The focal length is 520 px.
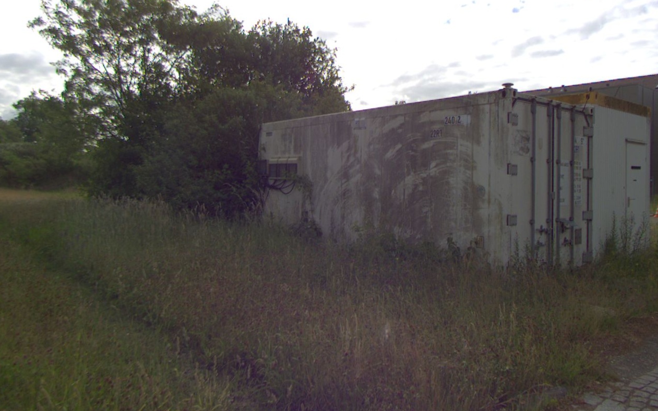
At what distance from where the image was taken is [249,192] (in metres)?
10.9

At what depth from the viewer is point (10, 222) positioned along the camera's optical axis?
11135mm

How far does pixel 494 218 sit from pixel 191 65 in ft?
37.2

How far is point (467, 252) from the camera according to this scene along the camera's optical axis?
7.04m

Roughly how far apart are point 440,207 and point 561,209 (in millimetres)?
1725

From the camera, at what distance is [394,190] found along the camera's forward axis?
8195 millimetres

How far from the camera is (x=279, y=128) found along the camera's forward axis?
10.6m

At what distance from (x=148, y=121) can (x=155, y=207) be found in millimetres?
3999

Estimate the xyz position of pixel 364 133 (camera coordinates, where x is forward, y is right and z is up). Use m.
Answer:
(8.66, 0.60, 1.17)

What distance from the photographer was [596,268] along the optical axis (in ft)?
26.3

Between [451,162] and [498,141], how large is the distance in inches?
30.8

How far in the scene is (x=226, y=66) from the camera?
17692 millimetres

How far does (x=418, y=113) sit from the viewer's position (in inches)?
305

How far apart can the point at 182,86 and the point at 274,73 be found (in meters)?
3.04

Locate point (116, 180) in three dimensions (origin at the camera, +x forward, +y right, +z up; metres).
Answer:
(13.62, -5.62, 0.65)

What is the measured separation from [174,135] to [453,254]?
6667mm

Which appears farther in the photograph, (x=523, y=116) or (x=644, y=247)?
(x=644, y=247)

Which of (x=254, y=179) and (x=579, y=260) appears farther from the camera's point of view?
(x=254, y=179)

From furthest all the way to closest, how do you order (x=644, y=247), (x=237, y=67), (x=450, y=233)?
1. (x=237, y=67)
2. (x=644, y=247)
3. (x=450, y=233)

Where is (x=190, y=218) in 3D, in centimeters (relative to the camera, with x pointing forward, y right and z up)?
(946, -252, -23)

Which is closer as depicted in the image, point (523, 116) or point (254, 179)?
point (523, 116)

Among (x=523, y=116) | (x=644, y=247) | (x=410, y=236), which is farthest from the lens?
(x=644, y=247)

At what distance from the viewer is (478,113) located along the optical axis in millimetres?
6944
